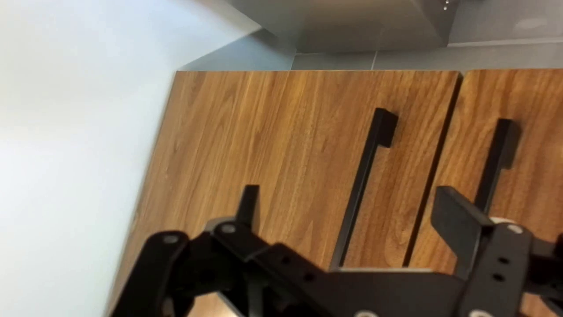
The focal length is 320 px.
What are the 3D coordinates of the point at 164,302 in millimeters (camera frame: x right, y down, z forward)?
(-29, 36, 81)

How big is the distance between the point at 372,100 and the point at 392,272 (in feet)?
0.942

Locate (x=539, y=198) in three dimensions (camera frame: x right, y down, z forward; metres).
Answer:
(0.192, 0.030, 0.240)

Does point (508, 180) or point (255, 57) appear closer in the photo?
point (508, 180)

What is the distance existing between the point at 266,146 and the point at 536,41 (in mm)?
521

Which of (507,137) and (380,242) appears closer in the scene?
(507,137)

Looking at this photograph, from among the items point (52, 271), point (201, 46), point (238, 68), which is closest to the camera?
point (52, 271)

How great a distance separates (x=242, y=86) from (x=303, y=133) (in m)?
0.174

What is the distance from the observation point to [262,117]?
48.3cm

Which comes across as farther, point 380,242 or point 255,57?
point 255,57

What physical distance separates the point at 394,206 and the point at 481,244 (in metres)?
0.217

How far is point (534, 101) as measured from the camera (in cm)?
25.5

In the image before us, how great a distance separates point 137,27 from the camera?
664 mm

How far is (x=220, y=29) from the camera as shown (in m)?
0.793

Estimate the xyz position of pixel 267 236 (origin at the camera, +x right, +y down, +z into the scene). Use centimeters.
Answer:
(-1.8, 10.3, 42.5)

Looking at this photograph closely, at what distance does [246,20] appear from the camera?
0.834 meters

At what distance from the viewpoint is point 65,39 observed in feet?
1.925

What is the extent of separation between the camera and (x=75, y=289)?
0.679 m

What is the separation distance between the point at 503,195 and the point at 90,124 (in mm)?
679

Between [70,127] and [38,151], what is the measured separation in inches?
2.66

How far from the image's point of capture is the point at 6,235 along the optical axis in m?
0.583

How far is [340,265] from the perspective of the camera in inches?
12.11

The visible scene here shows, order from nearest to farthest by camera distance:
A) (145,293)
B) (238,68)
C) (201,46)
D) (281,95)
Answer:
(145,293) → (281,95) → (201,46) → (238,68)
